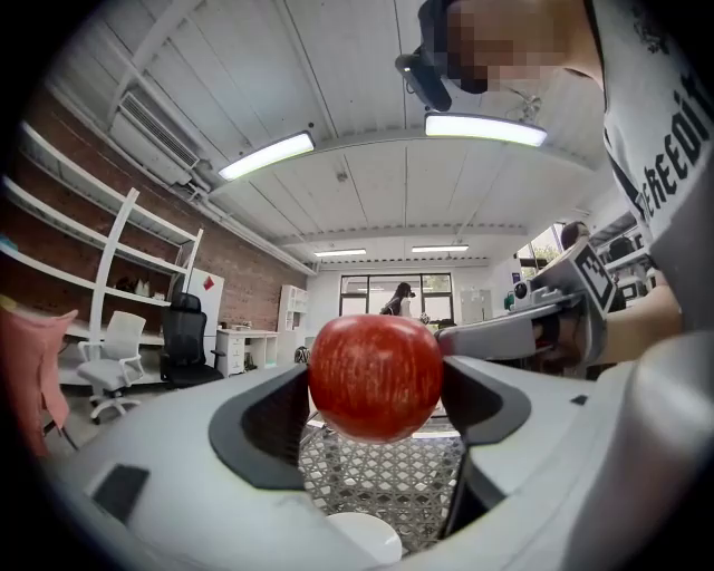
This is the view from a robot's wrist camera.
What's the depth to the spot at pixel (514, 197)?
6 ft
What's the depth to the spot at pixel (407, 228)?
9 ft
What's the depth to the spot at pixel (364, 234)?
10 ft
